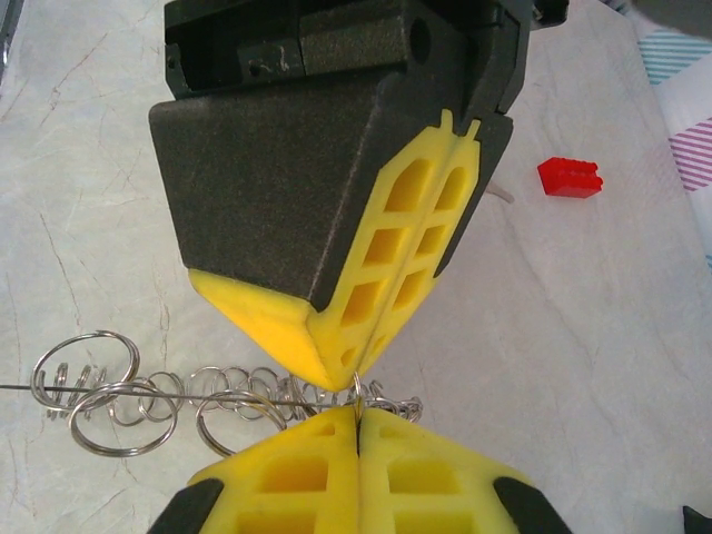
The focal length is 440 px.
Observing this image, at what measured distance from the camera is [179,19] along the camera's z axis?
86 millimetres

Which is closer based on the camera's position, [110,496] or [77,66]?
[110,496]

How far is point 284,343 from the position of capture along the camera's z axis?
0.275 feet

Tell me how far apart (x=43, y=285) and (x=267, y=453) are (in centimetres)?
19.2

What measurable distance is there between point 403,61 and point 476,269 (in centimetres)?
30.1

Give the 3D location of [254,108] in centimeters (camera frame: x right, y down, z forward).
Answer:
(-1.6, -2.6, 7.0)

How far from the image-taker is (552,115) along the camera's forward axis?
18.51 inches

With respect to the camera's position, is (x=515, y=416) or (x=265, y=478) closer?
(x=265, y=478)

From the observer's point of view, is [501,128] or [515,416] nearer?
[501,128]

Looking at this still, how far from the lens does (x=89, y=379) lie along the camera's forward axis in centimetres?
20.5

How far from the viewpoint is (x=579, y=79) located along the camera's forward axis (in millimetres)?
526

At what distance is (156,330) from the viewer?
225mm

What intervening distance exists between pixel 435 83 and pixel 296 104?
0.022 m

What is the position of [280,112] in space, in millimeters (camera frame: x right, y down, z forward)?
(-11, -24, 67)

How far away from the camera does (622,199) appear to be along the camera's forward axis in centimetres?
48.5

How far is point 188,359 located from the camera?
228 millimetres

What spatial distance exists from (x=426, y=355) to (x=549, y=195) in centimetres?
22.8

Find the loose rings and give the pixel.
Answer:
(146, 394)
